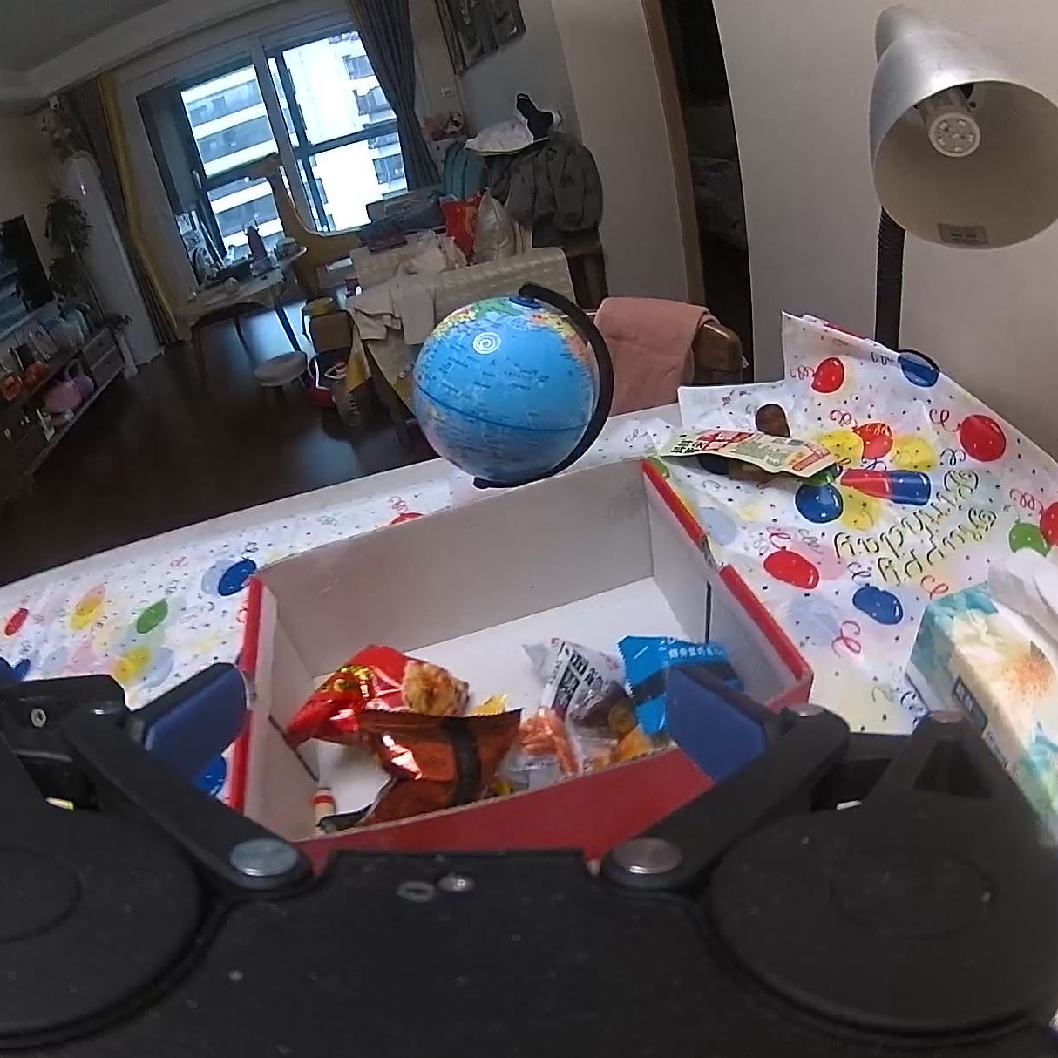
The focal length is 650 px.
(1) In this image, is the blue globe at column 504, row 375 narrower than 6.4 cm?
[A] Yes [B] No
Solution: B
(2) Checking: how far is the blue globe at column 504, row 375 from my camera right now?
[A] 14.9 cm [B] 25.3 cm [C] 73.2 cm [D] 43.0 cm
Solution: D
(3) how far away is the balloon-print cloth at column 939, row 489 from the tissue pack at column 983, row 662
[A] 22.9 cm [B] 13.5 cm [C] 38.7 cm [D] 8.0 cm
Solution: A
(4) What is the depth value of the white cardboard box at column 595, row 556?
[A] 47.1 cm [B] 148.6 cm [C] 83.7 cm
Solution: A
